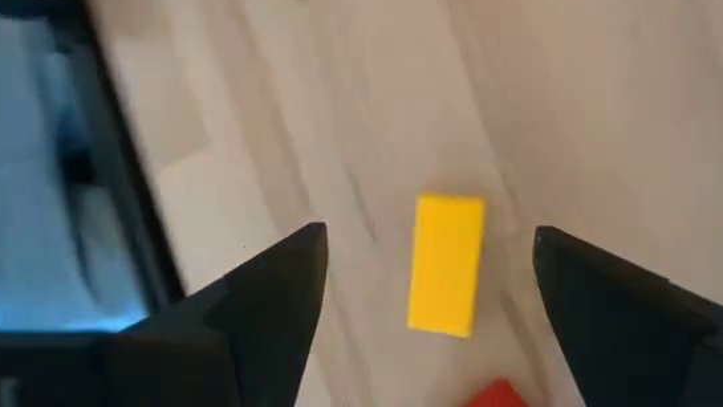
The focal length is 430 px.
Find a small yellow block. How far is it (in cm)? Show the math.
Pixel: (447, 260)
Opposite edges: (441, 332), (451, 195)
Apparent size = √((451 − 441)² + (332 − 195)²) = 137 px
Real size ≈ 6.2 cm
Distance = focal length × real size ÷ apparent size = 430 × 6.2 ÷ 137 = 19.5 cm
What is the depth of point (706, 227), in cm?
17.3
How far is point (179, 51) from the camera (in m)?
0.240
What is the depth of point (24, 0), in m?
0.245
